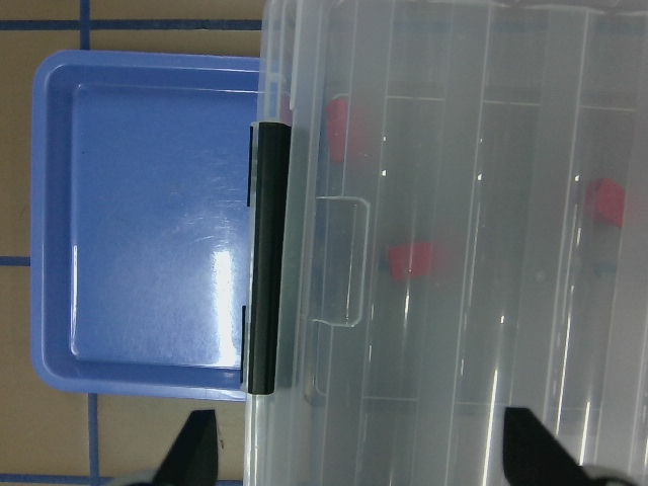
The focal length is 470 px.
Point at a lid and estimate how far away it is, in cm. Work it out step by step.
Location: (140, 227)
Edge pixels: (131, 393), (147, 53)
Apparent size = √((147 - 131)² + (393 - 53)²) = 340 px
Real size ≈ 33.4 cm
Depth = focal length · real size / apparent size = 470 · 33.4 / 340 = 46.2 cm
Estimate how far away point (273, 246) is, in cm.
30.6
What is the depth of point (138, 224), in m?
0.48
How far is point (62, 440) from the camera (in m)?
0.50
